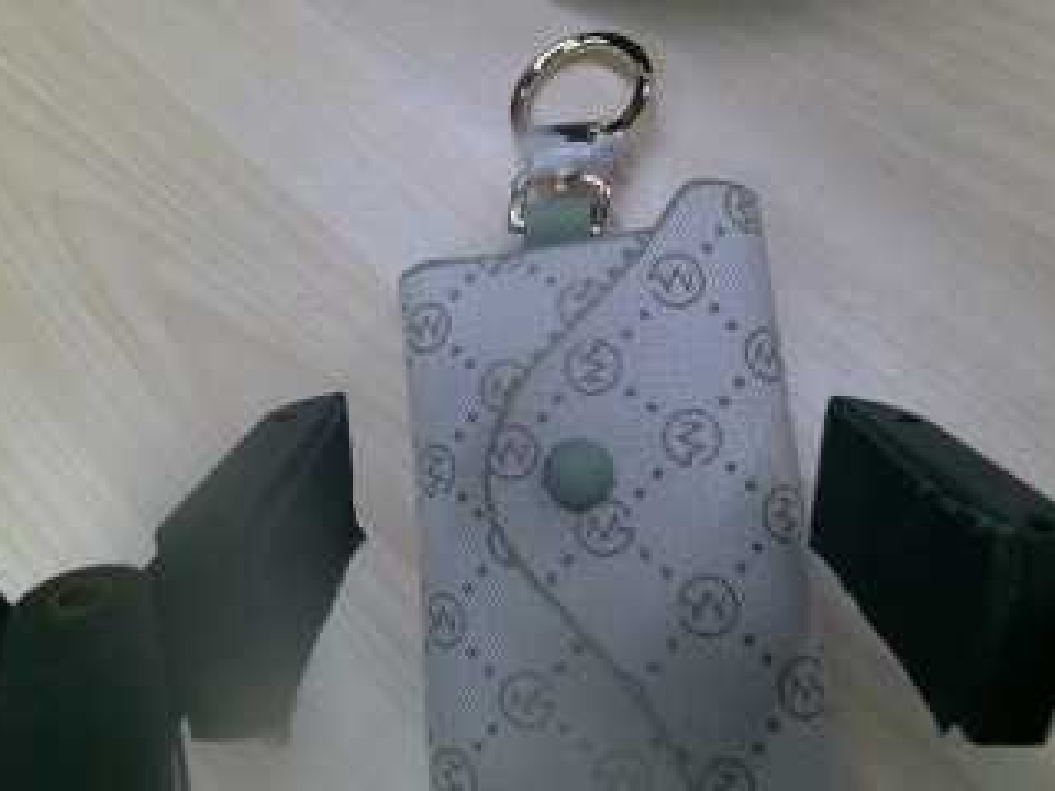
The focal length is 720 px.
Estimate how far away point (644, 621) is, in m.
0.10
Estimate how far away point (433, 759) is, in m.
0.12
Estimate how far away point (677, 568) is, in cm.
10.5
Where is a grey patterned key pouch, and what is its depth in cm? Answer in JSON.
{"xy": [624, 660], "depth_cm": 10.2}
